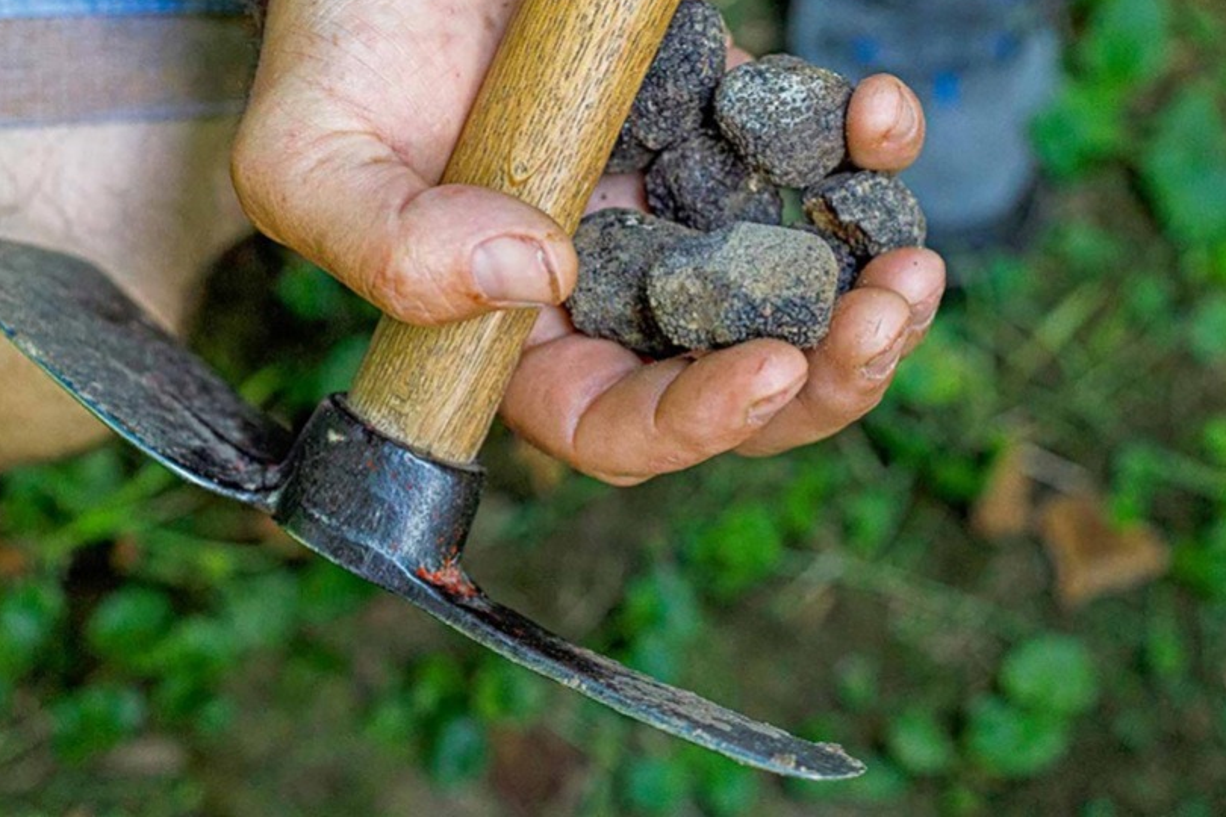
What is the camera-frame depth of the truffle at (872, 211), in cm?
134.9
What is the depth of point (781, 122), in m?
1.344
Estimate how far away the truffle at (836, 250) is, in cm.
136.3
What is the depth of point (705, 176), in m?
1.405
